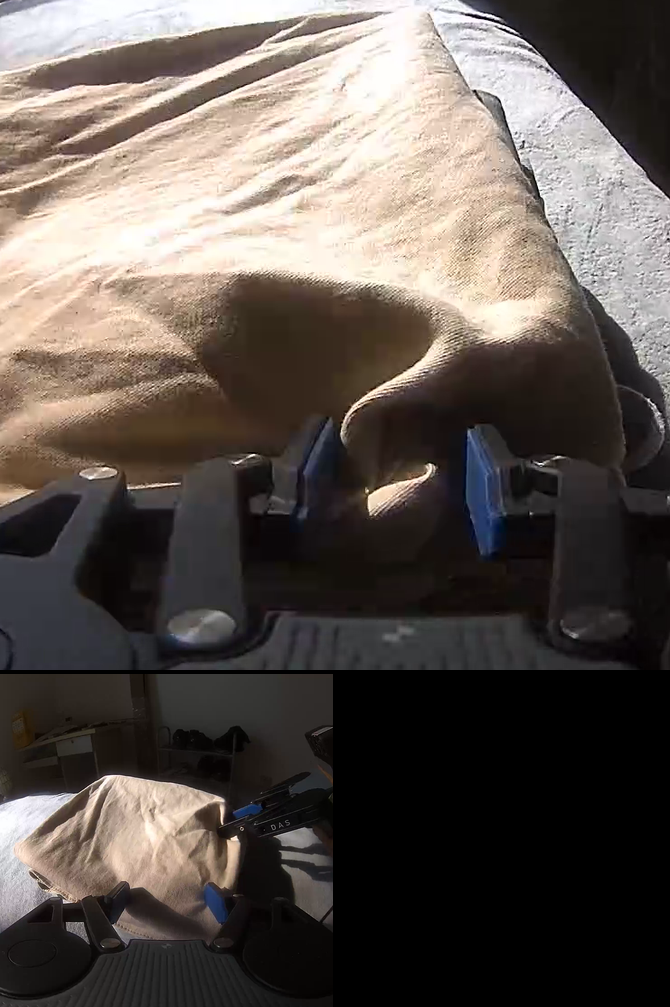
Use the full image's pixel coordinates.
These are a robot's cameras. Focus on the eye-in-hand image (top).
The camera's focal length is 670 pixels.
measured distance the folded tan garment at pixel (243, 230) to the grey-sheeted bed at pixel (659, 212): 255 millimeters
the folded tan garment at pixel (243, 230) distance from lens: 172 millimeters
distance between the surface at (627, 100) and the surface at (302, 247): 1104 millimeters
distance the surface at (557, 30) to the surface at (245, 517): 1362 millimeters
